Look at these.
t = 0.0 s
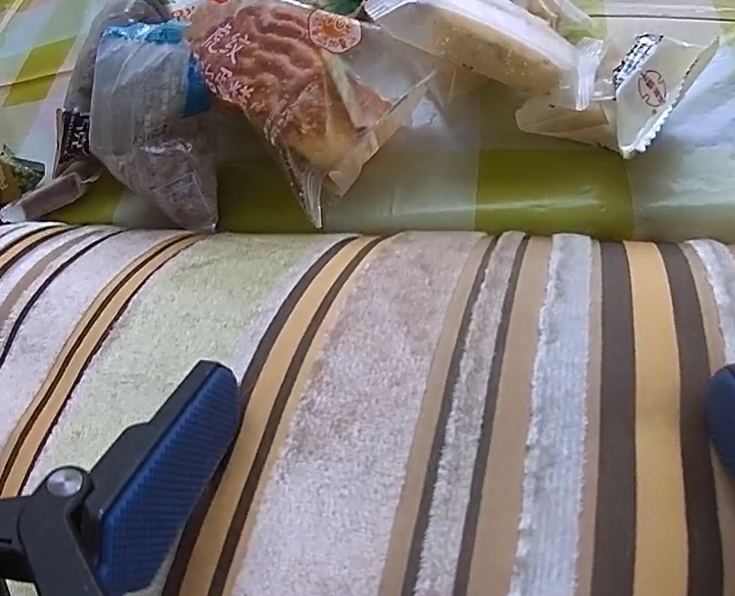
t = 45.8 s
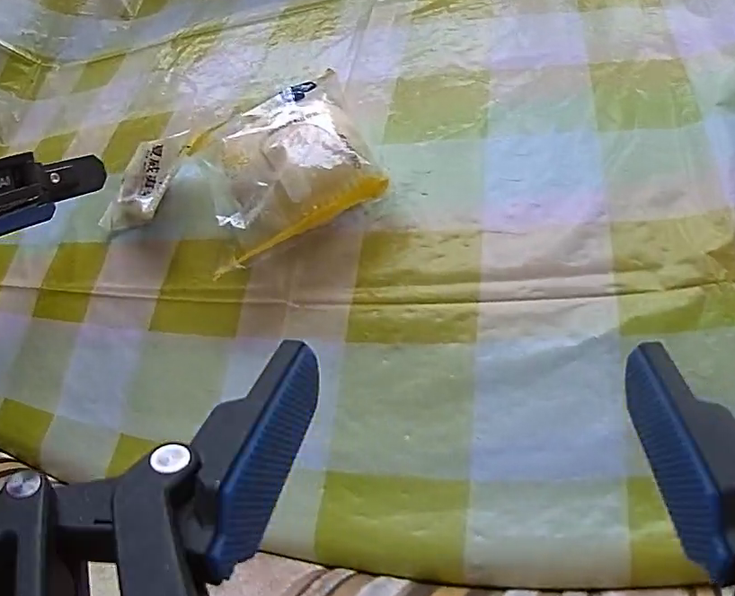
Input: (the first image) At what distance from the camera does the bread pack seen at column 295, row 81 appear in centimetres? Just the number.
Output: 18.4
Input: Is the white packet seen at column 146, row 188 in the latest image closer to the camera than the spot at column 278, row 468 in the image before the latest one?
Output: No.
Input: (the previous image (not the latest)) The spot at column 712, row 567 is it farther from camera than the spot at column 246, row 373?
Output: No.
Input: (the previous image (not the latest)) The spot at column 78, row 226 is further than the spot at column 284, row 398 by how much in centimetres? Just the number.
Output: 10.4
